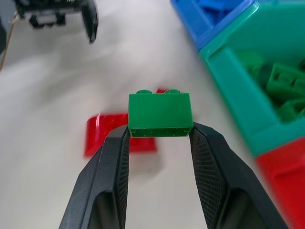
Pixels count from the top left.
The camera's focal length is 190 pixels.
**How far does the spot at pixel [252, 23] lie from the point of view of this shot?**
Estimated at 17.8 centimeters.

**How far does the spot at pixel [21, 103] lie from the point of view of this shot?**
Estimated at 18.8 centimeters.

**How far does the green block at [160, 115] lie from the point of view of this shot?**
Estimated at 9.4 centimeters.

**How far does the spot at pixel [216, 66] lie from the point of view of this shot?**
Estimated at 18.6 centimeters.

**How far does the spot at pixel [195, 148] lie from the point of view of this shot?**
Estimated at 9.3 centimeters.

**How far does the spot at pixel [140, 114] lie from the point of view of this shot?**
Estimated at 9.5 centimeters.

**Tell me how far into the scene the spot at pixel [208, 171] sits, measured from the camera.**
7.1 centimeters.

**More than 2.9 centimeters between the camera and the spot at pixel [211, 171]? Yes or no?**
yes

